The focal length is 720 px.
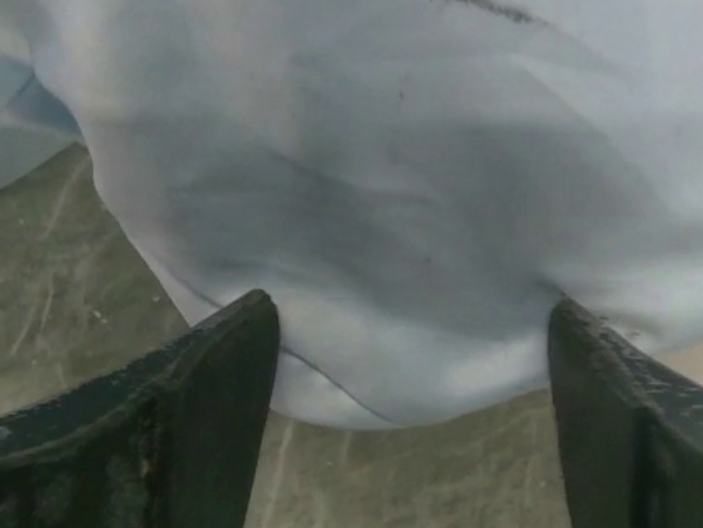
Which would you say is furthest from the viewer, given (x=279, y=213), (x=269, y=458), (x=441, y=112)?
(x=269, y=458)

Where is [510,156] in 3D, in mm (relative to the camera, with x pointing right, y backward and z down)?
(27, -120, -18)

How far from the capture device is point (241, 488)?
12.4 centimetres

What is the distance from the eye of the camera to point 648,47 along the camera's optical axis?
0.356ft

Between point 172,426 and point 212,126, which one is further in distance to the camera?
point 212,126

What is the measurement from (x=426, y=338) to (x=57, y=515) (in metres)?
0.094

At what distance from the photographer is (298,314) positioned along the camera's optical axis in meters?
0.154

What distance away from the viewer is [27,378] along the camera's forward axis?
35.0 cm

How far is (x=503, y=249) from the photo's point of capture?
0.133m

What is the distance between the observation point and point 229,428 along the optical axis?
117 millimetres

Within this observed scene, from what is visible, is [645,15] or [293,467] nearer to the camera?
[645,15]

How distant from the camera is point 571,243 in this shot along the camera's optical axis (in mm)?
127

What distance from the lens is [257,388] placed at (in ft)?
0.436

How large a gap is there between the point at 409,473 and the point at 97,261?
18.9 cm

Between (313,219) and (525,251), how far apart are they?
0.133ft

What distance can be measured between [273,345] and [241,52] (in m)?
0.055

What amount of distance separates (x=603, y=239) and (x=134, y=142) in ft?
0.285

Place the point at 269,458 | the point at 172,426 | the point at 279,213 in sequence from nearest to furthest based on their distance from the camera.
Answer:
the point at 172,426
the point at 279,213
the point at 269,458

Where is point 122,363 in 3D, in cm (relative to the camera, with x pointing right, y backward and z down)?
(-10.7, -35.9, 4.6)

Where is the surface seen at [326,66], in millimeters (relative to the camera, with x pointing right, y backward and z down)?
(-4, -120, -33)

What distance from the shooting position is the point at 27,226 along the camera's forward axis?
359mm

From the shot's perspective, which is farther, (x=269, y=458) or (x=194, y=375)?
(x=269, y=458)

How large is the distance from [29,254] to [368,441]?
7.36 inches
